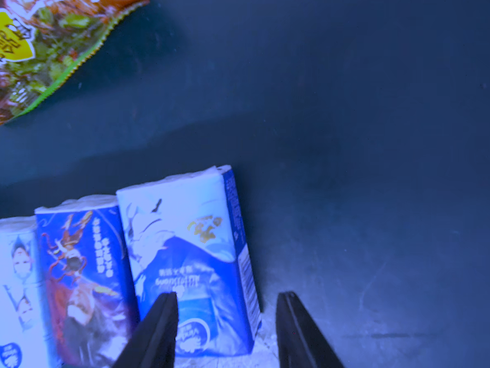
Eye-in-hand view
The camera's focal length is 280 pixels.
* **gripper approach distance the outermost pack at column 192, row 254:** 1.1 inches
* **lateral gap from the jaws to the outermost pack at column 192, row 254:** Left: 0.4 inches
